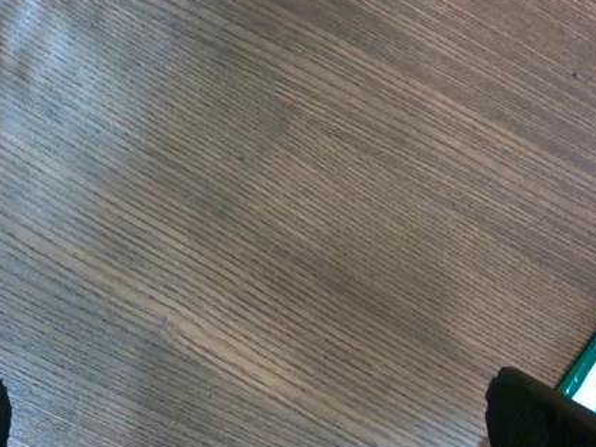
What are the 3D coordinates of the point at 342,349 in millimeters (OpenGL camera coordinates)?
(17, -49, -184)

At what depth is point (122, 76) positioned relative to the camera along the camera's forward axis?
170 millimetres

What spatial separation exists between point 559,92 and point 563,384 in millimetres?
119

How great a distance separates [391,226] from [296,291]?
0.149 feet

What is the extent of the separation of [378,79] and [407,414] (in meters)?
0.133

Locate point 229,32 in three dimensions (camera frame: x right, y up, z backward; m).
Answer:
(-0.027, 0.073, -0.178)

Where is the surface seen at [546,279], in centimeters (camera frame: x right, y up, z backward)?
(10.1, -2.3, -20.1)

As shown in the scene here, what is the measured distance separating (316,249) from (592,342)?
0.390ft

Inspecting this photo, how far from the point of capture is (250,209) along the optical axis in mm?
178

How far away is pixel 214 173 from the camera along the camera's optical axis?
0.578 feet

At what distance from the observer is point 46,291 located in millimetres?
164

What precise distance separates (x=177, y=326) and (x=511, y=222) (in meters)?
0.140

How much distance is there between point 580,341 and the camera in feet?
0.666

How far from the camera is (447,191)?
0.634 ft

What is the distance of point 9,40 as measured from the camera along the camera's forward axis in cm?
16.3

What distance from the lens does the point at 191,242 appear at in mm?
174

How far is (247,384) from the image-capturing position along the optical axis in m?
0.177

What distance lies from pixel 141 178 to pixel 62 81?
47mm

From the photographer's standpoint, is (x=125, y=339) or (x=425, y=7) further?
(x=425, y=7)

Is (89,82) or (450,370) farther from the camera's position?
(450,370)
